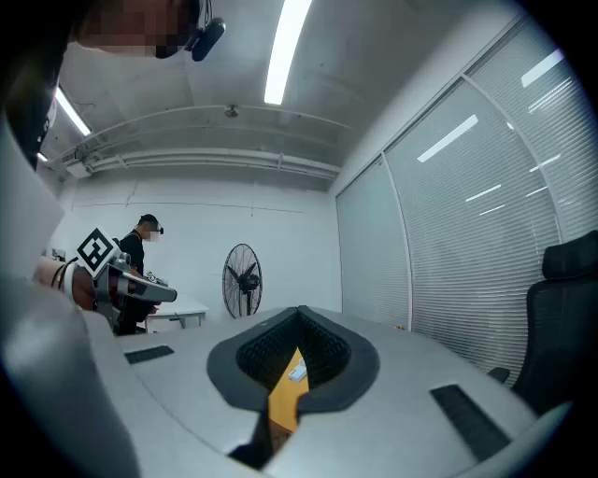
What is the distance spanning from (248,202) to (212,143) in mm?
1480

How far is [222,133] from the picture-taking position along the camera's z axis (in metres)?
2.24

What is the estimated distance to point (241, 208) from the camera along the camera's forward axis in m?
2.26

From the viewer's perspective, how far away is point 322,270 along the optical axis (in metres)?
2.23

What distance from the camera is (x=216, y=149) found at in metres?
1.75

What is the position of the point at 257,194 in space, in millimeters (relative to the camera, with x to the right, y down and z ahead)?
(-717, -752, 2394)

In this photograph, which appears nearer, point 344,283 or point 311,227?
point 344,283

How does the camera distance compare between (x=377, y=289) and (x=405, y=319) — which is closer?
(x=405, y=319)

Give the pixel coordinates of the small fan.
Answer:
[296,374]

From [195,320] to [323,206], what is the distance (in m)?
2.82

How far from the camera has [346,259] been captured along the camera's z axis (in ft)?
6.52

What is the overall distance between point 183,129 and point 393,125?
12.132ft

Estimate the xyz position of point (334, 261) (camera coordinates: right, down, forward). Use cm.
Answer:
(58.7, 40.5, 222.9)

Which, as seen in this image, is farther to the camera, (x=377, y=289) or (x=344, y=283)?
(x=344, y=283)

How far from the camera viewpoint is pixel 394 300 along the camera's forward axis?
1.11 metres

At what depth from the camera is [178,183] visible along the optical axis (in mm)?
2087

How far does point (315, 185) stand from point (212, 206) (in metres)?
1.96

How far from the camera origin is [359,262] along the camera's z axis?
1694 millimetres
